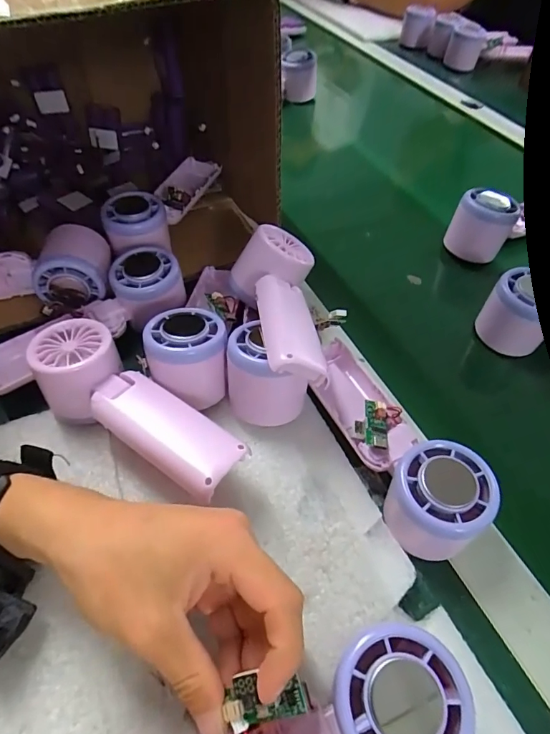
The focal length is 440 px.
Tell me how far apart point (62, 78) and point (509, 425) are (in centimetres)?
84.7

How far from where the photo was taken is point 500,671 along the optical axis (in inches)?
9.47

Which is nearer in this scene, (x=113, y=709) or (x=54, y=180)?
(x=113, y=709)

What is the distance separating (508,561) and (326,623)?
0.122m

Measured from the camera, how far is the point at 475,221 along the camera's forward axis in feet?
1.410

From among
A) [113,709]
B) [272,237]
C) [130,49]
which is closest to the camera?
[113,709]

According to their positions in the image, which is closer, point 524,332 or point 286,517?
point 286,517

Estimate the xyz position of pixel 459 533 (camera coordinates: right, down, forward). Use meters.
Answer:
(0.098, 0.089, 0.237)

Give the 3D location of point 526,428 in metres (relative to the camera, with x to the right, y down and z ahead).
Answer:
(0.458, 0.112, 0.809)

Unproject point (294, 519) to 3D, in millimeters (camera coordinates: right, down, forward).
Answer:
(12, 96, 280)

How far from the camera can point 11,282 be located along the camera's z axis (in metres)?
0.379

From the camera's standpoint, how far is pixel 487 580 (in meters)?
0.266

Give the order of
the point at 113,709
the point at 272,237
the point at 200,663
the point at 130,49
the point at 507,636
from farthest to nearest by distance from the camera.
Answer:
1. the point at 130,49
2. the point at 272,237
3. the point at 507,636
4. the point at 113,709
5. the point at 200,663

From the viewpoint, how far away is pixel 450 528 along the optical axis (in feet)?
0.782

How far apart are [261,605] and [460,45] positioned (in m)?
0.965

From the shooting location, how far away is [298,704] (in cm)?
18.1

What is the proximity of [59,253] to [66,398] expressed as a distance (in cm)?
12.8

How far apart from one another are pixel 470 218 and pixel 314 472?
300 mm

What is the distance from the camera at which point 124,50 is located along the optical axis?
42.8 centimetres

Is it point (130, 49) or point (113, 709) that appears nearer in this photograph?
point (113, 709)

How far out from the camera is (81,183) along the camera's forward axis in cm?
45.4

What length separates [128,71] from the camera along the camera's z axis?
0.462 metres

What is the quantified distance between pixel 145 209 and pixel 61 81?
19.6 cm
